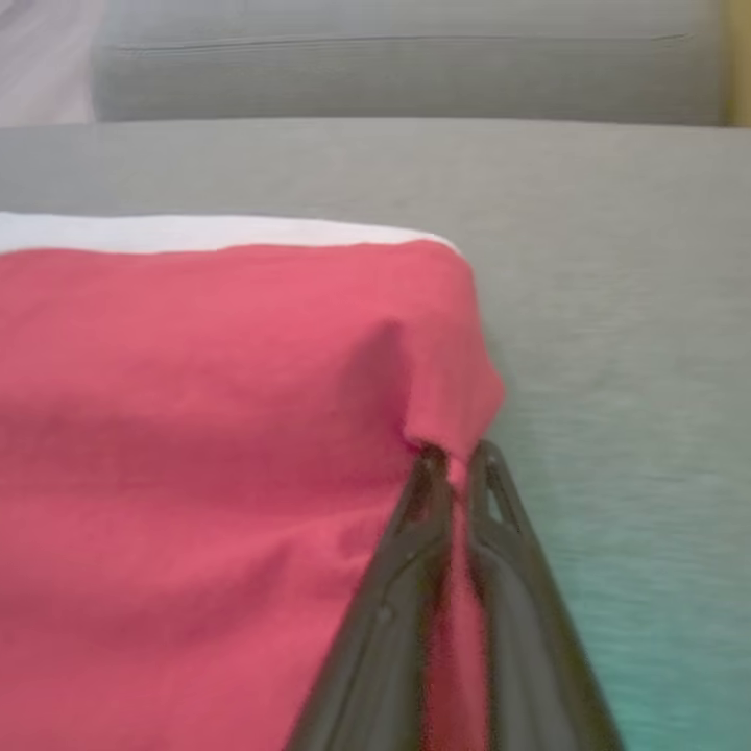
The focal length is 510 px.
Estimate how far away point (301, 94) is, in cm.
40.5
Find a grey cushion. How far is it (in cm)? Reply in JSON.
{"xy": [197, 58], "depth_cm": 41.2}
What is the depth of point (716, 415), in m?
0.169
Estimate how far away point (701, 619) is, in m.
0.134
